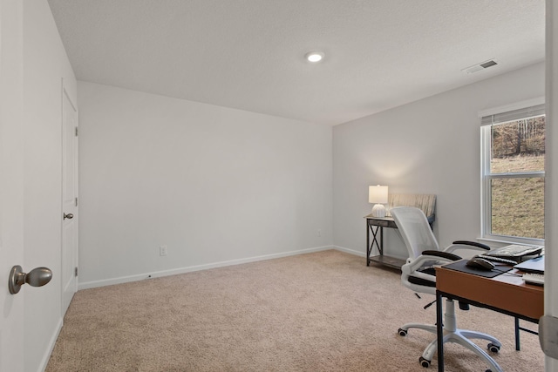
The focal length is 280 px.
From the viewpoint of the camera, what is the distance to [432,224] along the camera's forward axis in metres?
3.67

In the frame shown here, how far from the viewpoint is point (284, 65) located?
9.27 feet

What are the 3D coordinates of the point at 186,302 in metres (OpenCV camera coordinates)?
(-0.93, 1.17, 2.83)

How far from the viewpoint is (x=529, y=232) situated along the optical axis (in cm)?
286

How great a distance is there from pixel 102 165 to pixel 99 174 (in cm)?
11

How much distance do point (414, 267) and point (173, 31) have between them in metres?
2.57

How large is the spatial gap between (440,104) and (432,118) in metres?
0.18

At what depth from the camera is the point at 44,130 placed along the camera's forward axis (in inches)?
73.2

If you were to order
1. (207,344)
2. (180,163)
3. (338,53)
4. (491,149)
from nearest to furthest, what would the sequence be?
(207,344), (338,53), (491,149), (180,163)

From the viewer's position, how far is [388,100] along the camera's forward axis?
3.88 m

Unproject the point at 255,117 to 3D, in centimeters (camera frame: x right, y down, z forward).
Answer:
(-38, -109, 446)

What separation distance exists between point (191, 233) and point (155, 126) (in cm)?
149

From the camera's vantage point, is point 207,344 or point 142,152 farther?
point 142,152

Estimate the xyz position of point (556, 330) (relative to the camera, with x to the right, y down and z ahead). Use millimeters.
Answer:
(468, 244, 477)

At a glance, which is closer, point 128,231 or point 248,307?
point 248,307

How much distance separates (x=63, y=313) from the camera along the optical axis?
2398 millimetres

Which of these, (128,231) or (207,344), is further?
(128,231)

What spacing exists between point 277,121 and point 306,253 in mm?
2305

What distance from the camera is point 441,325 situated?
61.9 inches

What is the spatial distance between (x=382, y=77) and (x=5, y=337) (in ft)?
11.1

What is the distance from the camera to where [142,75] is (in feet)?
10.0

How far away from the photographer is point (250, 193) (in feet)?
14.5

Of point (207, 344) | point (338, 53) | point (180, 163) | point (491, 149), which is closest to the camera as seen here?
point (207, 344)
